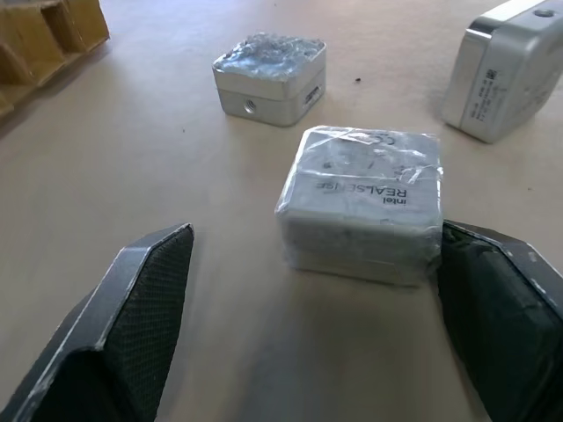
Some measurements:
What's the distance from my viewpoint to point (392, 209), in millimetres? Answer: Around 85 mm.
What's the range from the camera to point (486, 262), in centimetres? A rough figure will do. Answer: Around 7 cm.
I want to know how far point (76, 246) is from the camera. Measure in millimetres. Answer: Around 115 mm.
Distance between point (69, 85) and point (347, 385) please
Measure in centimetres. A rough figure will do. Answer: Around 22 cm.
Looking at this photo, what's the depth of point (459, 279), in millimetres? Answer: Around 79 mm.
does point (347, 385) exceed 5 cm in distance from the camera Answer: Yes.
